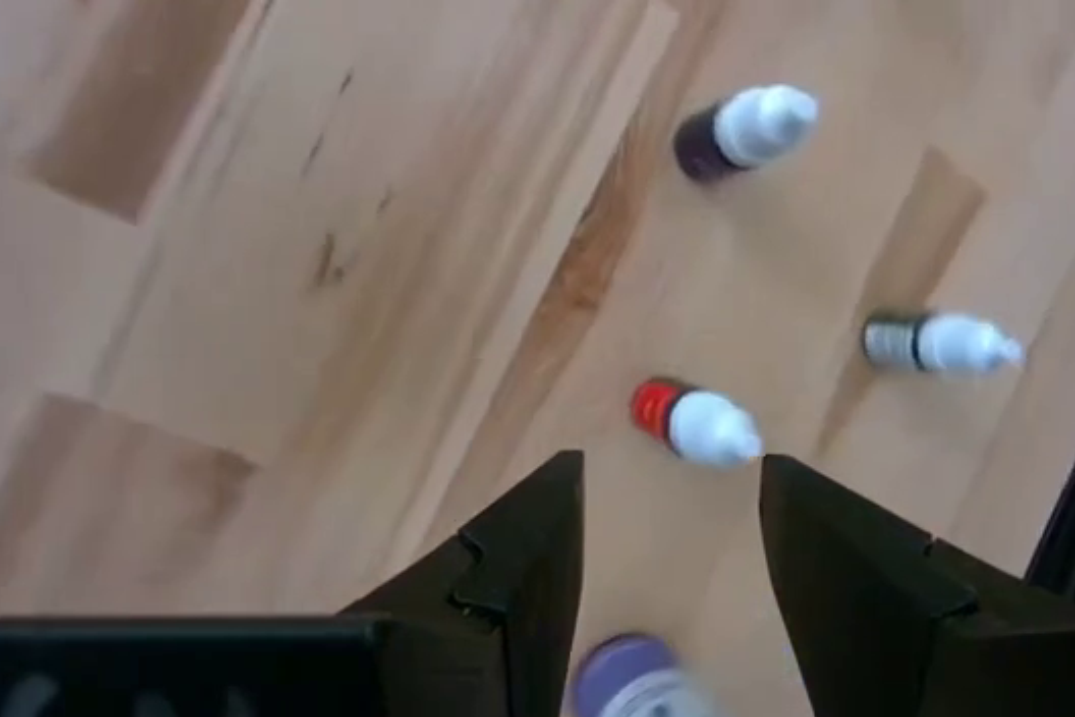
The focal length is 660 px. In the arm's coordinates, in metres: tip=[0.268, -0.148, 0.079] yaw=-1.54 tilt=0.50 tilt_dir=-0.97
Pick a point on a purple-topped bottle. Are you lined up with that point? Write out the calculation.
Purple-topped bottle: at (640, 695)
Going straight down, the gripper lands at: (544, 421)
Offset right in the picture ~ 0.020 m
Offset up in the picture ~ -0.073 m
Picture right, in the arm's axes = (cos(yaw), sin(yaw)) = (cos(-1.54), sin(-1.54)) = (0.031, -1.000)
Picture up, in the arm's axes = (-sin(yaw), cos(yaw)) = (1.000, 0.031)
Move = offset right * picture right + offset up * picture up = 0.020 * (0.031, -1.000) + (-0.073) * (1.000, 0.031) = (-0.072, -0.022) m
New position = tip + move = (0.268, -0.148) + (-0.072, -0.022) = (0.196, -0.170) m
Length of the move = sqrt((-0.072)**2 + (-0.022)**2) = 0.075 m
Lined up (within 0.02 m)? 0.075 >= 0.02, so no
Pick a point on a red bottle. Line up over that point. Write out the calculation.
Red bottle: at (691, 420)
Going straight down, the gripper lands at: (544, 421)
Offset right in the picture ~ 0.026 m
Offset up in the picture ~ 0.003 m
Picture right, in the arm's axes = (cos(yaw), sin(yaw)) = (cos(-1.54), sin(-1.54)) = (0.031, -1.000)
Picture up, in the arm's axes = (-sin(yaw), cos(yaw)) = (1.000, 0.031)
Move = offset right * picture right + offset up * picture up = 0.026 * (0.031, -1.000) + 0.003 * (1.000, 0.031) = (0.004, -0.026) m
New position = tip + move = (0.268, -0.148) + (0.004, -0.026) = (0.272, -0.174) m
Length of the move = sqrt(0.004**2 + (-0.026)**2) = 0.026 m
Already lined up (within 0.02 m)? 0.026 >= 0.02, so no
